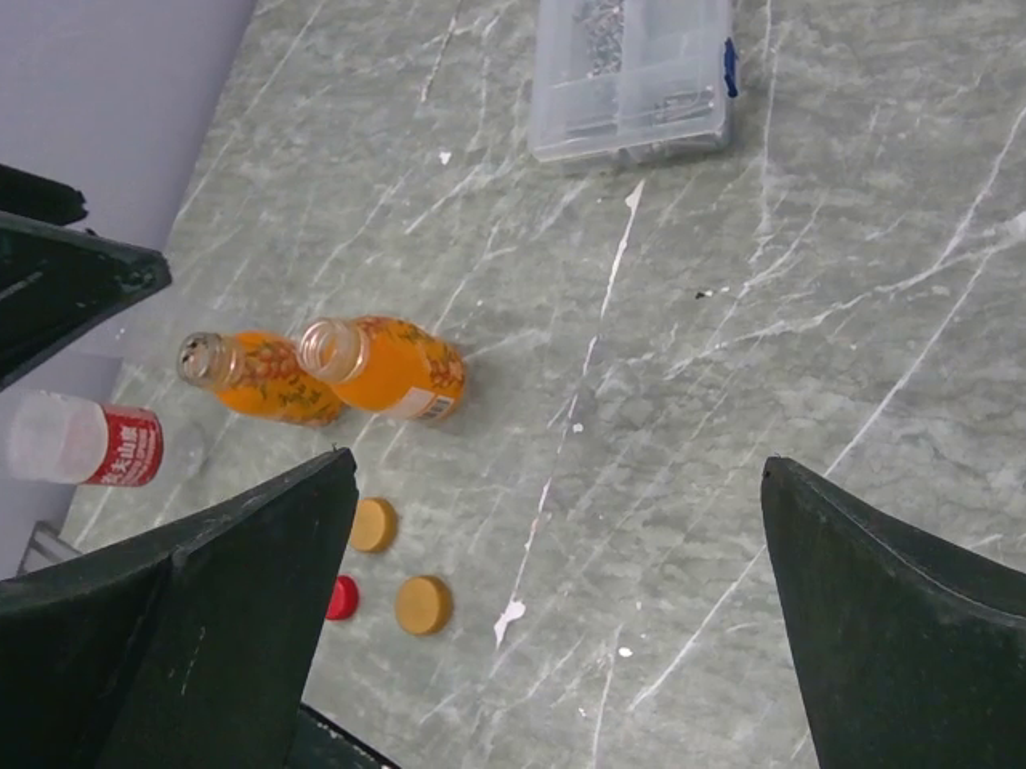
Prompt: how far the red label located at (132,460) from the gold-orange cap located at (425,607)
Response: 280 mm

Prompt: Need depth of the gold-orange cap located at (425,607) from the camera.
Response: 472 mm

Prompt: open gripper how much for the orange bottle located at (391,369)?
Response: 62 mm

